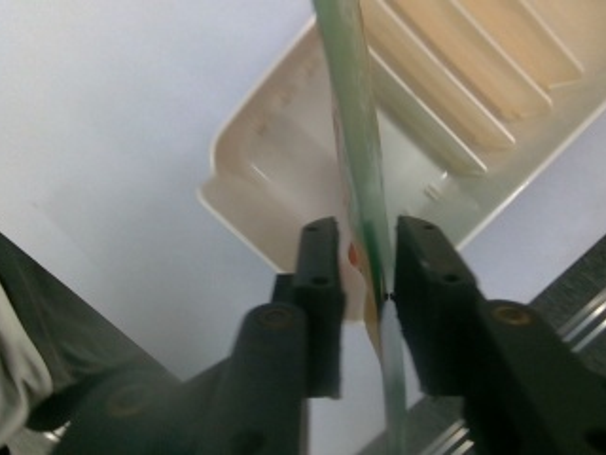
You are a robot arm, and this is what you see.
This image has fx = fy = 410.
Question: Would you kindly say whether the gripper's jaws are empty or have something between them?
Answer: The jaws have a thin, greenish, flat item between them.

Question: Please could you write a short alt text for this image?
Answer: A dark two-fingered gripper with a thin greenish item between its jaws, above a cream-coloured tray with ridges on a pale surface.

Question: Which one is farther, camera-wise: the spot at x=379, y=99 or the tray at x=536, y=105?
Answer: The spot at x=379, y=99

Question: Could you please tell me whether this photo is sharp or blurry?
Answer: The photo is rather soft and blurry, with few crisp edges.

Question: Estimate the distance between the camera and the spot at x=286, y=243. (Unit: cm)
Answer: About 26.6 cm

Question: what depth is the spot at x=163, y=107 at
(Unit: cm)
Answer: About 30.1 cm

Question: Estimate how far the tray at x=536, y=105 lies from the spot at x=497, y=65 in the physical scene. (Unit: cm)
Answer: About 3.4 cm

